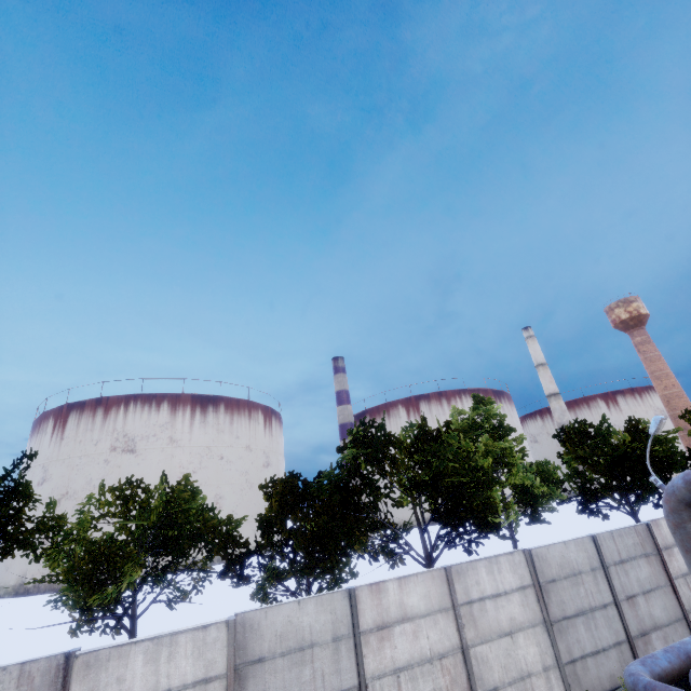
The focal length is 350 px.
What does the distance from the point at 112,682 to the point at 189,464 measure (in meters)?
64.6

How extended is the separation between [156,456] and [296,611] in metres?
65.3

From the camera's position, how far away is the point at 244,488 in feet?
228

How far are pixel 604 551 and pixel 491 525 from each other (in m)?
3.50

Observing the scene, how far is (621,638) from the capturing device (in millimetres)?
10484

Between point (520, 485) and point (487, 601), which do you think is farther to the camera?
point (520, 485)

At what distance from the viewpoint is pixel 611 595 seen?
1097 cm

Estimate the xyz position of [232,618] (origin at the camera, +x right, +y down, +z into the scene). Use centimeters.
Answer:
(-247, 596, 755)

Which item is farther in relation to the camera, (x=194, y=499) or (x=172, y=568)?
(x=194, y=499)

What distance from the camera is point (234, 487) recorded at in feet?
223

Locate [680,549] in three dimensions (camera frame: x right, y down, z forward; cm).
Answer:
(683, 415, 704)

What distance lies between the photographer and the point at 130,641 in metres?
6.86

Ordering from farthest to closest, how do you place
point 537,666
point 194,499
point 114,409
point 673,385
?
point 673,385 > point 114,409 > point 194,499 > point 537,666

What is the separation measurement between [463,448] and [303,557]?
697cm

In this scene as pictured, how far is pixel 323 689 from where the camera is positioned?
7.69m

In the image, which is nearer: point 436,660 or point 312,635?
point 312,635

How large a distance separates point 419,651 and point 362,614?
1.72 metres

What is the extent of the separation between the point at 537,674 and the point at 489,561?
2750 millimetres

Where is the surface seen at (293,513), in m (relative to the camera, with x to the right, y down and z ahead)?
(-1.93, 6.20, 12.77)

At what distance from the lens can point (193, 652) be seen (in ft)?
23.3

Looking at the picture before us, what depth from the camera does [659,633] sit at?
11.0 m

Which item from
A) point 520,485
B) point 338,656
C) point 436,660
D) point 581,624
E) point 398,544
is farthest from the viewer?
point 520,485

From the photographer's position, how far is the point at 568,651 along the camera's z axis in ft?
32.1
